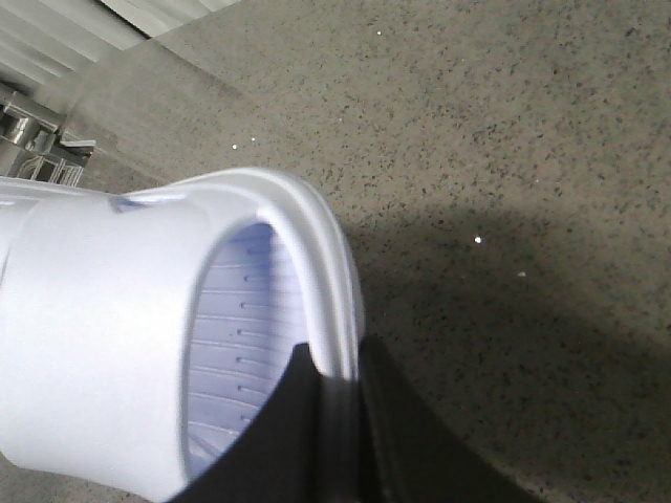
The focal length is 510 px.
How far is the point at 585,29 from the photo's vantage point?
0.252 metres

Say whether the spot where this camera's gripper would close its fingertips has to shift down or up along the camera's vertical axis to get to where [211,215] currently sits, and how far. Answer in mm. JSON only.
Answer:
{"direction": "up", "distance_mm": 38}

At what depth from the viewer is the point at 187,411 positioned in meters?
0.121

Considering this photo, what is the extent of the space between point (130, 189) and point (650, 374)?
561mm

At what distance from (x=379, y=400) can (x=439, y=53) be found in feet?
0.910

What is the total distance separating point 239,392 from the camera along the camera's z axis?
154 millimetres

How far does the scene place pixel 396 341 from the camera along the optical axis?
0.256 m

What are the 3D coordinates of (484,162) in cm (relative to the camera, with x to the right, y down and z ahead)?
(7.4, -4.0, 26.2)

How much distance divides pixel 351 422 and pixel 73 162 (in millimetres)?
977

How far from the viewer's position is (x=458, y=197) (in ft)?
0.866

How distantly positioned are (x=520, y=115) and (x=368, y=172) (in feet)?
0.320

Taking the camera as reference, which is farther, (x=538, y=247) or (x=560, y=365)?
(x=538, y=247)

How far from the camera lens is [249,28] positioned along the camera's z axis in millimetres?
543

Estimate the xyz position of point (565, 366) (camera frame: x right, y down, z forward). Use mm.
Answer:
(86, 48, 198)

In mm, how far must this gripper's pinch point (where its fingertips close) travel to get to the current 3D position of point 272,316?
39

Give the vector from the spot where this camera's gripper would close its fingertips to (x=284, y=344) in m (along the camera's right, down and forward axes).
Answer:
(-0.017, -0.002, 0.031)

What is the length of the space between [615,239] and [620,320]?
0.033m

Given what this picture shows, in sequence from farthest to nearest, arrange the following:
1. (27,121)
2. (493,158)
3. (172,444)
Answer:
(27,121)
(493,158)
(172,444)

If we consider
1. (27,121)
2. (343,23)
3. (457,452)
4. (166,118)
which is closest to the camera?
(457,452)

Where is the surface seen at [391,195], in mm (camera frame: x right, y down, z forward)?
(30, -26, 298)

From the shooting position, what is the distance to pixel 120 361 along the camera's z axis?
0.127 metres

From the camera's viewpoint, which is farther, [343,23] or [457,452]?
[343,23]

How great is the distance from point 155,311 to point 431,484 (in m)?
0.085

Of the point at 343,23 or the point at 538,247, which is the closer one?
the point at 538,247

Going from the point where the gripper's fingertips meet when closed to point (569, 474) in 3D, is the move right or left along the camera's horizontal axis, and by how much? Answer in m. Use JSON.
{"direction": "right", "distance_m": 0.080}

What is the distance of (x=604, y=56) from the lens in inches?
9.40

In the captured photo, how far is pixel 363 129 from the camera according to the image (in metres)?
0.341
